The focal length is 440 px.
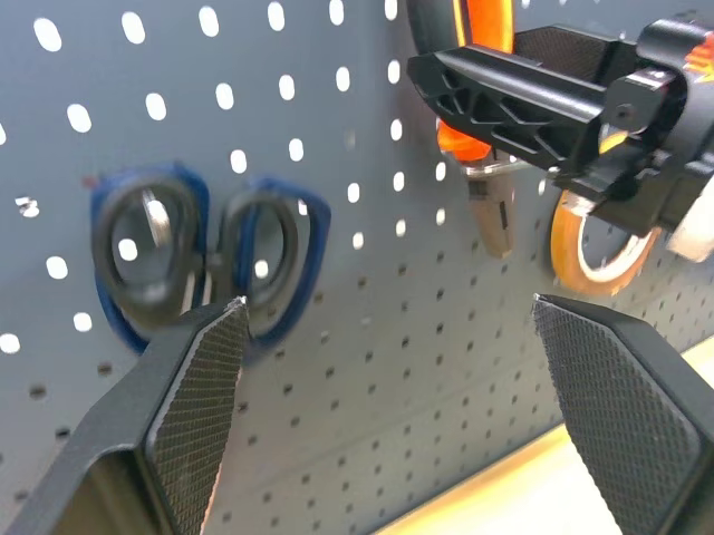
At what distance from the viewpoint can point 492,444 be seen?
31.3 cm

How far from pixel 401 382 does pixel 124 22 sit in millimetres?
201

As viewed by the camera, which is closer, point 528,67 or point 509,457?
point 528,67

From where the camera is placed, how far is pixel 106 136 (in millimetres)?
134

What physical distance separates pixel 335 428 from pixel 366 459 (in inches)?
1.49

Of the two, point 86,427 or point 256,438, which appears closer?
point 86,427

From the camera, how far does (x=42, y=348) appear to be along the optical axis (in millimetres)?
146

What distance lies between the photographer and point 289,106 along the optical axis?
0.518 feet

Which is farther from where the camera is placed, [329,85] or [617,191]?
[329,85]

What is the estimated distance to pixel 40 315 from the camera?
0.142m

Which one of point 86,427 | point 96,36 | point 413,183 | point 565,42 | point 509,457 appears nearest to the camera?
point 86,427

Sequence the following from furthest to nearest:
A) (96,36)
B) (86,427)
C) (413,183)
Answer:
(413,183), (96,36), (86,427)

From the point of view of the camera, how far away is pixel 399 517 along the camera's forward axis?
294 millimetres

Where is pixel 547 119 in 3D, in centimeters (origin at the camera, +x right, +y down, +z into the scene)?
(5.3, -4.2, 12.3)

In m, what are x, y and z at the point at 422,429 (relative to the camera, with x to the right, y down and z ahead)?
(0.040, 0.099, 0.269)

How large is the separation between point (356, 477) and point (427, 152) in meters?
0.186

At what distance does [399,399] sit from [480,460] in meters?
0.112

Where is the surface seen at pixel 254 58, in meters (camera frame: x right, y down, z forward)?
(-0.034, -0.071, 0.147)

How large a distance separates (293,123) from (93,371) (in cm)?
11.5

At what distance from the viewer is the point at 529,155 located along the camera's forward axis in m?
0.131

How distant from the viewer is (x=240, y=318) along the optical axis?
3.80 inches

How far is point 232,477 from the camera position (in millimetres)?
210

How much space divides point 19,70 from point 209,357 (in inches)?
4.15
